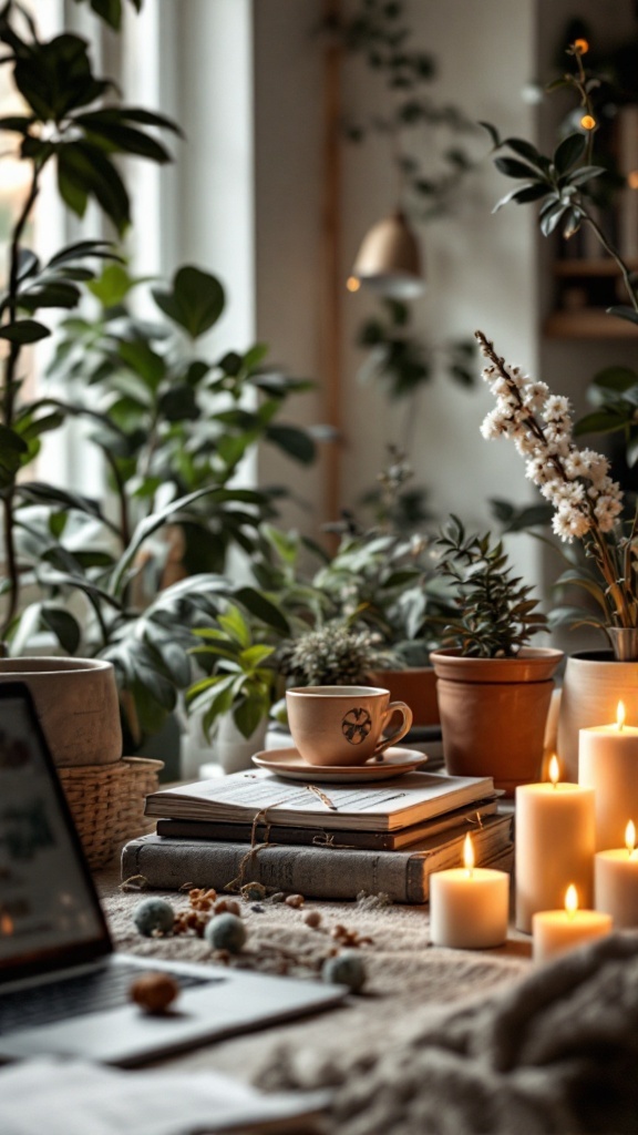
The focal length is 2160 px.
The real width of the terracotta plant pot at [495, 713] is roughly 12 cm.
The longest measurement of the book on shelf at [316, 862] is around 33 cm.
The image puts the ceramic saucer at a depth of 194 cm.
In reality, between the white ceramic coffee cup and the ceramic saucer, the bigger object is the ceramic saucer.
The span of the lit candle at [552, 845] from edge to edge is 6 cm.
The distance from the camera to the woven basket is 198 cm.
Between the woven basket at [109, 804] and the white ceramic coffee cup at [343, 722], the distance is 23 cm.
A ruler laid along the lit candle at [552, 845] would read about 14 cm.
